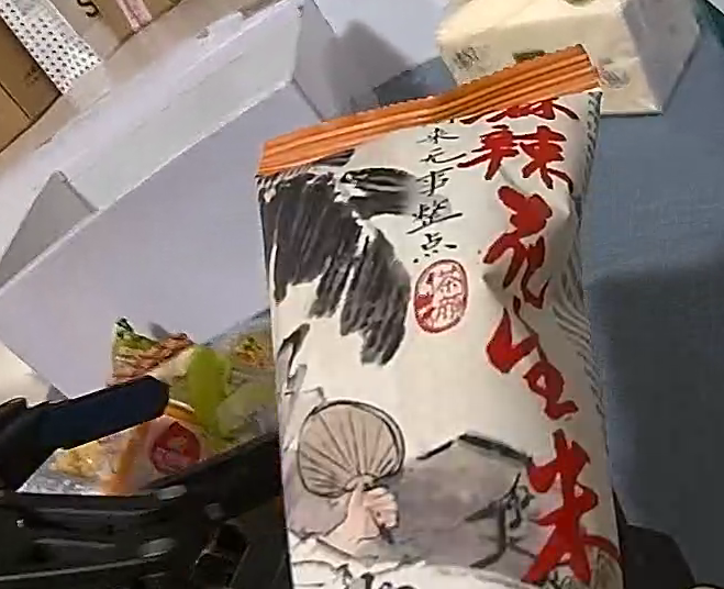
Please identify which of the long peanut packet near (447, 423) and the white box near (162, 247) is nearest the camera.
long peanut packet
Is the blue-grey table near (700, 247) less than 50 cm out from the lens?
Yes
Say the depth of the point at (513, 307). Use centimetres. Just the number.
8.8
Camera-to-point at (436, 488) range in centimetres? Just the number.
7.9
